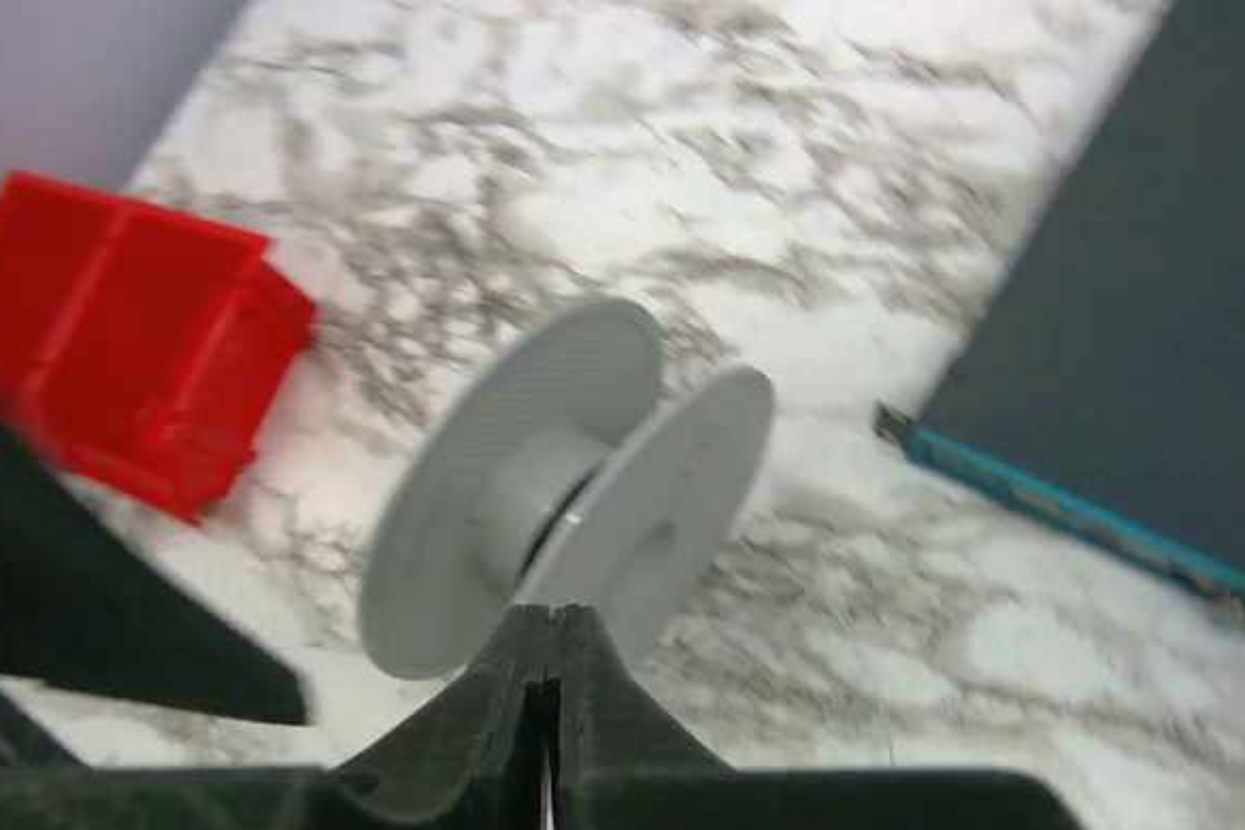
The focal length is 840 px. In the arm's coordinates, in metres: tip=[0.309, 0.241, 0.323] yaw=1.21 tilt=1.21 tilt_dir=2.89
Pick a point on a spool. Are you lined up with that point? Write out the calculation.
Spool: at (556, 420)
Going straight down, the gripper lands at: (736, 734)
Offset right in the image ≈ -0.054 m
Offset up in the image ≈ 0.122 m
Image right, in the arm's axes = (cos(yaw), sin(yaw)) = (cos(1.21), sin(1.21)) = (0.353, 0.936)
Image up, in the arm's axes = (-sin(yaw), cos(yaw)) = (-0.936, 0.353)
Move = offset right × image right + offset up × image up = -0.054 × (0.353, 0.936) + 0.122 × (-0.936, 0.353) = (-0.133, -0.007) m
Target = tip + move = (0.309, 0.241) + (-0.133, -0.007) = (0.176, 0.234) m
Distance to move = √((-0.133)² + (-0.007)²) = 0.133 m
Lined up (within 0.02 m)? 0.133 ≥ 0.02, so no
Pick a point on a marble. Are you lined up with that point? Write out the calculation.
Marble: at (811, 179)
Going straight down, the gripper lands at: (736, 734)
Offset right in the image ≈ 0.067 m
Offset up in the image ≈ 0.320 m
Image right, in the arm's axes = (cos(yaw), sin(yaw)) = (cos(1.21), sin(1.21)) = (0.353, 0.936)
Image up, in the arm's axes = (-sin(yaw), cos(yaw)) = (-0.936, 0.353)
Move = offset right × image right + offset up × image up = 0.067 × (0.353, 0.936) + 0.320 × (-0.936, 0.353) = (-0.276, 0.176) m
Target = tip + move = (0.309, 0.241) + (-0.276, 0.176) = (0.033, 0.417) m
Distance to move = √((-0.276)² + 0.176²) = 0.327 m
Lined up (within 0.02 m)? 0.327 ≥ 0.02, so no
